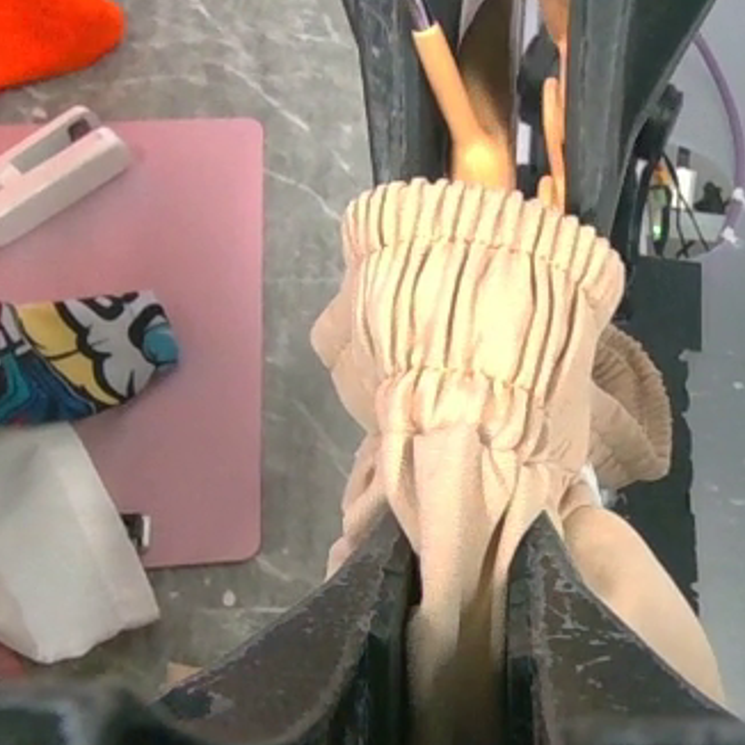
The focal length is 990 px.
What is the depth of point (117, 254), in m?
0.607
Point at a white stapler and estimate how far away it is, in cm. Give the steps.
Pixel: (76, 154)
Endpoints: (16, 144), (60, 210)
Size in the image = sqrt((60 - 16)^2 + (210 - 144)^2) = 79 px
Physical size ≈ 4.9 cm
Distance = focal length * physical size / size in the image = 990 * 4.9 / 79 = 61.4 cm
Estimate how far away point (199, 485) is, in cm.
54.5
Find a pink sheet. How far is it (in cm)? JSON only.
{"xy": [163, 234], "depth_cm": 61.7}
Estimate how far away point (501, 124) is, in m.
0.147
